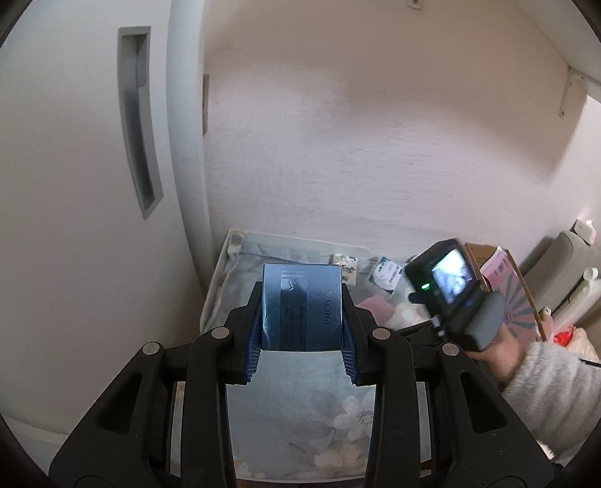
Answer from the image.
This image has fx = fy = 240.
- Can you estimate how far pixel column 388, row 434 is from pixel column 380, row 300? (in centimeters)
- 41.7 cm
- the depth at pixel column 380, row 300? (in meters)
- 0.429 m
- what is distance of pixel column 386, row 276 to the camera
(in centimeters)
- 45.5 cm
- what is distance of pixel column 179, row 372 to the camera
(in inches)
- 2.6 in
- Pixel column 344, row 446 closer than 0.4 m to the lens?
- yep
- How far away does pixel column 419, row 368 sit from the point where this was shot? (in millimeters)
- 64 mm
